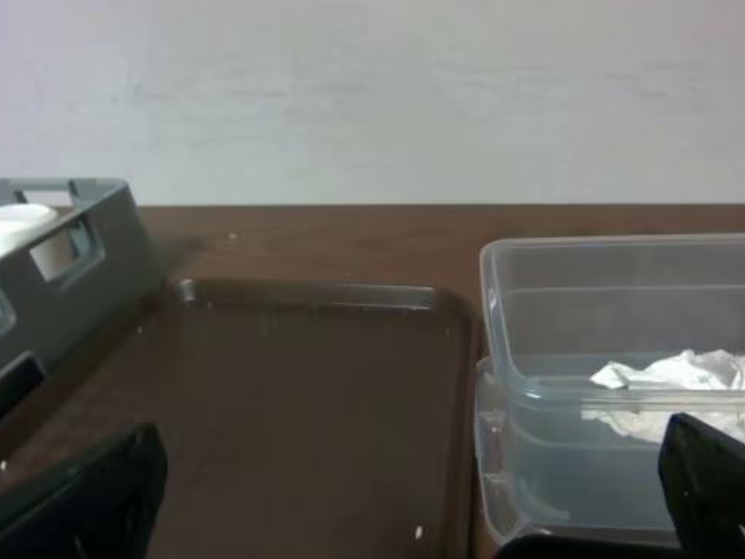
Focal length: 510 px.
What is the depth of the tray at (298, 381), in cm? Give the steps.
Actual span ≈ 30.1 cm
Edges: (5, 419), (469, 419)
Span in the image = 469 - 5 = 464 px
Depth = focal length · actual span / span in the image = 510 · 30.1 / 464 = 33.1 cm
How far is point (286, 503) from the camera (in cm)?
27.1
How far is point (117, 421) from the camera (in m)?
0.333
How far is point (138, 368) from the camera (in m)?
0.379
